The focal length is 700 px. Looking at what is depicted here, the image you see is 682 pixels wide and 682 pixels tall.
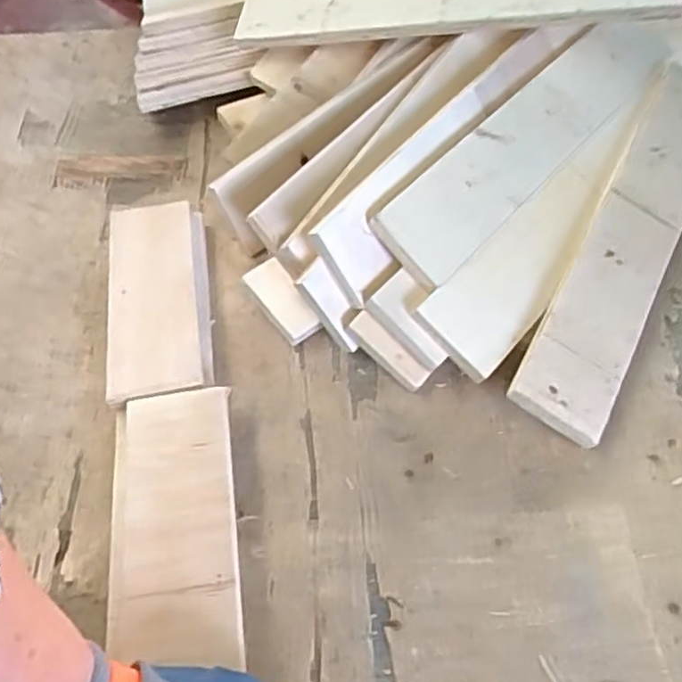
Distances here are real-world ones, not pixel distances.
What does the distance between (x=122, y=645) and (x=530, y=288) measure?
36.3 cm

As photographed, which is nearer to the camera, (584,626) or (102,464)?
(584,626)

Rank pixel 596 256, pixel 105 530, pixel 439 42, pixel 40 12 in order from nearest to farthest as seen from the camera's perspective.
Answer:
pixel 105 530 → pixel 596 256 → pixel 439 42 → pixel 40 12

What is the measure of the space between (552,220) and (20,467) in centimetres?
44.6

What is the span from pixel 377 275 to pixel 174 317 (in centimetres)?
16.2

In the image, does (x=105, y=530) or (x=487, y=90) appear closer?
(x=105, y=530)

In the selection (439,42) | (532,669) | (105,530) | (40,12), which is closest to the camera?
(532,669)

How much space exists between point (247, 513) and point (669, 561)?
27.5 centimetres

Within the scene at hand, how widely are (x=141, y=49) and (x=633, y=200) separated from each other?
52.3 cm

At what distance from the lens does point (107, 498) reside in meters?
0.500

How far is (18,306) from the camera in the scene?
61.1cm

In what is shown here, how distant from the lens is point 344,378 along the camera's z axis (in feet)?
1.784

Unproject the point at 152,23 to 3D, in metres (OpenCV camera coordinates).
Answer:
(-0.198, -0.334, 0.740)

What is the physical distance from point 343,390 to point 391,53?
314 millimetres

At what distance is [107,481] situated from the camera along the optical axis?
1.670 feet

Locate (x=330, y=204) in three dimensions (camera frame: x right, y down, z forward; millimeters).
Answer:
(-8, -103, 533)

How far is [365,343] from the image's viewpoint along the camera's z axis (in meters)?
0.527

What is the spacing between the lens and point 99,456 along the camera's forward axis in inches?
20.42

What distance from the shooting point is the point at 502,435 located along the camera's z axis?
507 mm

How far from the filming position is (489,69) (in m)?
0.590

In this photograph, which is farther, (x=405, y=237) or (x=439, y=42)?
(x=439, y=42)

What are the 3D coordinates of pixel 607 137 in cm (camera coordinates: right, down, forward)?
(22.6, -17.2, 59.4)

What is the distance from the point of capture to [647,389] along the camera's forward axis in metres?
0.520
